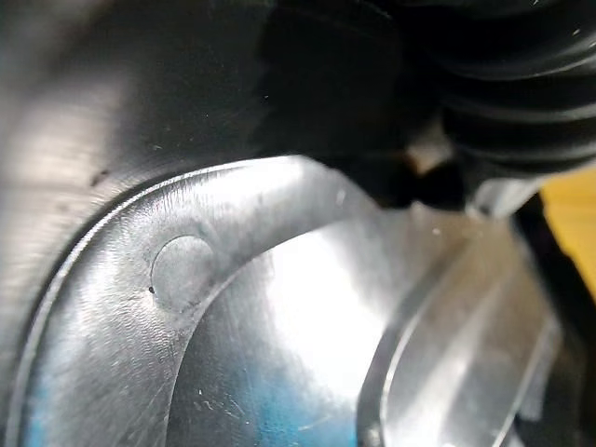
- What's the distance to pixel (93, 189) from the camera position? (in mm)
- 68 millimetres.
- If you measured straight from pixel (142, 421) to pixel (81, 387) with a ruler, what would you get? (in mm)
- 16 millimetres.
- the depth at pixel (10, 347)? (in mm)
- 55 millimetres.
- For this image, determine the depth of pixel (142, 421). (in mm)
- 66 millimetres.
